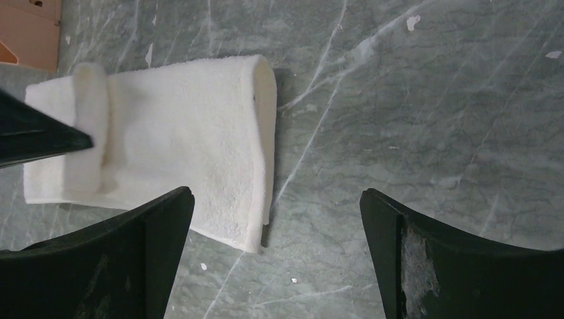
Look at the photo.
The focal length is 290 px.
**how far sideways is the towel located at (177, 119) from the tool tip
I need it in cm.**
9.8 cm to the left

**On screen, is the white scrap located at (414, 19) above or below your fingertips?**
above

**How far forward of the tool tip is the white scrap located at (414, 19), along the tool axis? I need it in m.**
0.106 m

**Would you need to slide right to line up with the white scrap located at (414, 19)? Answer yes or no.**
yes

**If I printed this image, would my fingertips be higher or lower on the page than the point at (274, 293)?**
higher

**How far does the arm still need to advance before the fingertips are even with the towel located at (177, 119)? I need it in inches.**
4.7 in

